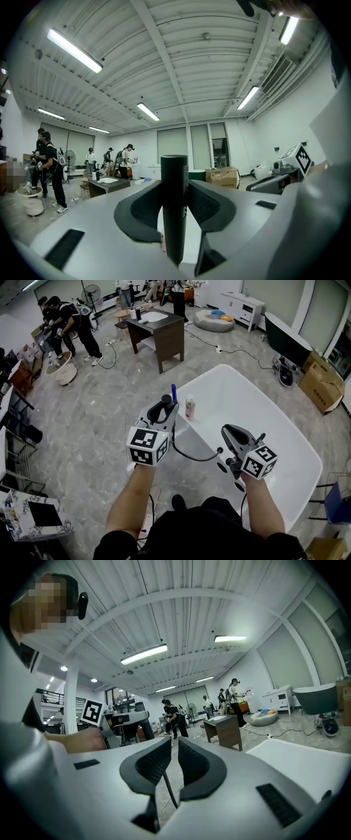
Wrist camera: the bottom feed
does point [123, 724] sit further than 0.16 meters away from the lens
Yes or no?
yes
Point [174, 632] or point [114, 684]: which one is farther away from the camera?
point [114, 684]
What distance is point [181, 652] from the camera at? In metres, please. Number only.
2.48
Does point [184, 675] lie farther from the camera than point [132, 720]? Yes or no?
yes
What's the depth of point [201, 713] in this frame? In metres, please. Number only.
4.50
